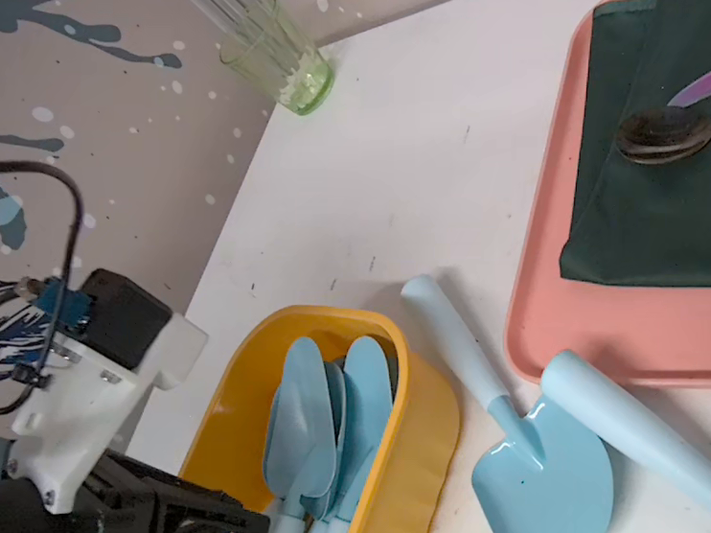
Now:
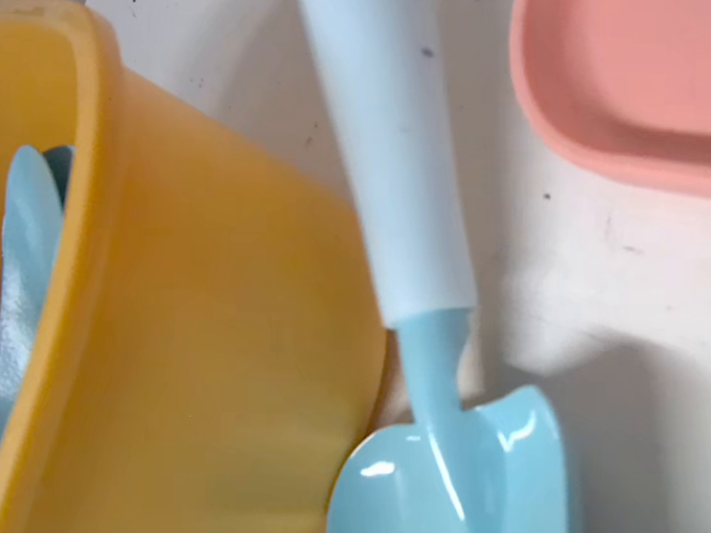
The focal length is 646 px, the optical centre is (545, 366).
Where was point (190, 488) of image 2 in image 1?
[417, 454]
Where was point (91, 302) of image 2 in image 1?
[409, 390]
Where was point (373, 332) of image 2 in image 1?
[457, 414]
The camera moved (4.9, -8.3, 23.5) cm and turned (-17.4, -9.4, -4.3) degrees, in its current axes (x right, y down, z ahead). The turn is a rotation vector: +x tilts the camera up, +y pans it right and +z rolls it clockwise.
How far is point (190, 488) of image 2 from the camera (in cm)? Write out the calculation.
Same point in image 1: (417, 454)
Lens distortion: small, but non-square pixels can throw off triangulation
Estimated depth ≈ 10.7 cm
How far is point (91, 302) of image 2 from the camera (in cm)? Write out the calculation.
Same point in image 1: (409, 390)
Lens distortion: small
Without the rotation = (409, 390) rotated by (17.4, 9.4, 4.3) degrees = (521, 184)
Shift in x = 521 - 91 = 430 px
Pixels from centre = 521 - 545 = -24 px
Depth = (focal length · move right - pixels from centre · move ahead) / shift = (646 · 4.9 - (-24) · 23.5) / 430 = (3165.4 - (-564)) / 430 = 3729.4 / 430 = 8.7 cm
